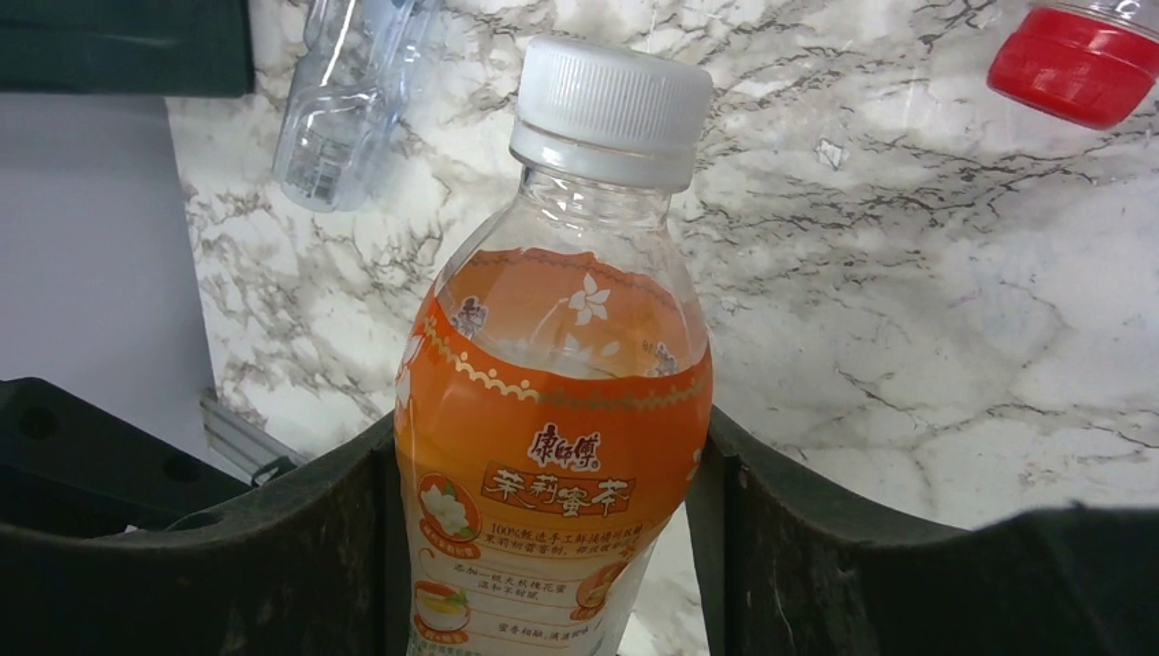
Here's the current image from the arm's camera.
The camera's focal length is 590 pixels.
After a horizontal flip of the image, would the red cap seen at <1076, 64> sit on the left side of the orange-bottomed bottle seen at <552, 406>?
Yes

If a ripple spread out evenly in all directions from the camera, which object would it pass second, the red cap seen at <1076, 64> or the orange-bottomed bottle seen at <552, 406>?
The red cap

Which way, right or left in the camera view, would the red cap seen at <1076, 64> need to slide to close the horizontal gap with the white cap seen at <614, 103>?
Left

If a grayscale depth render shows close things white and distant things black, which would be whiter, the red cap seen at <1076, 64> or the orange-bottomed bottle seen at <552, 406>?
The orange-bottomed bottle

